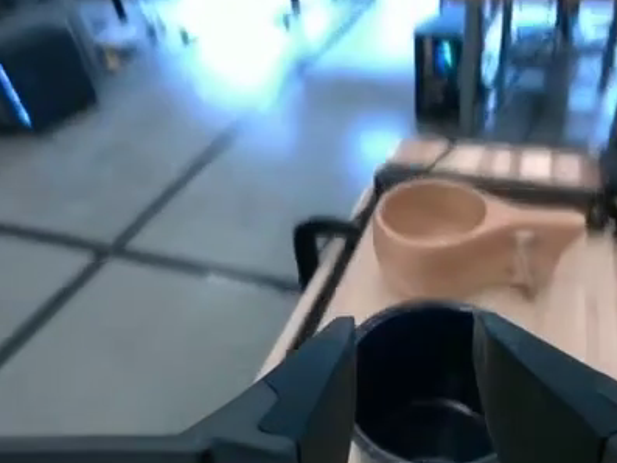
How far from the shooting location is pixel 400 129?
2.509m

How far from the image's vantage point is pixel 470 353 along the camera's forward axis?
0.282 metres

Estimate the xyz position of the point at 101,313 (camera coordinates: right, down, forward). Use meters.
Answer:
(-0.689, 0.276, 1.768)

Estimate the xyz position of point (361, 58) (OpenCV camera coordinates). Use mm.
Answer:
(352, -1131, 3310)

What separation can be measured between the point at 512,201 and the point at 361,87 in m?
2.349

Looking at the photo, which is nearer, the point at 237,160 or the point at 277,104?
the point at 237,160

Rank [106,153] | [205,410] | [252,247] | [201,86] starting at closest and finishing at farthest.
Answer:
[205,410]
[252,247]
[106,153]
[201,86]

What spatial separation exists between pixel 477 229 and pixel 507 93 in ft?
8.103

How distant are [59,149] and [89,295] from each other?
47.82 inches

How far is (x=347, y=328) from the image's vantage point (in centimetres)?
9.7

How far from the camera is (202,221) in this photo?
2.101m

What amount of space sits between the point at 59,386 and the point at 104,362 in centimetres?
13.3

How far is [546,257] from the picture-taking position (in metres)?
0.359

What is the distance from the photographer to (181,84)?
128.68 inches

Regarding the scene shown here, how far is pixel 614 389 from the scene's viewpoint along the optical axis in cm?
6.5

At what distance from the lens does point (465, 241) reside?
347mm

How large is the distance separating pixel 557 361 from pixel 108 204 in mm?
2398

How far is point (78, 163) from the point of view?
2.604m

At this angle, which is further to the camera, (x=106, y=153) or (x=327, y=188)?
(x=106, y=153)

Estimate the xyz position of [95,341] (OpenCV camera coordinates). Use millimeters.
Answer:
(-674, 352, 1676)

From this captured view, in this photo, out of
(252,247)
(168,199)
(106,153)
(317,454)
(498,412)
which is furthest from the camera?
(106,153)

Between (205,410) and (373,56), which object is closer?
(205,410)

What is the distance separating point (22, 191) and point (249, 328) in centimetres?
148.4
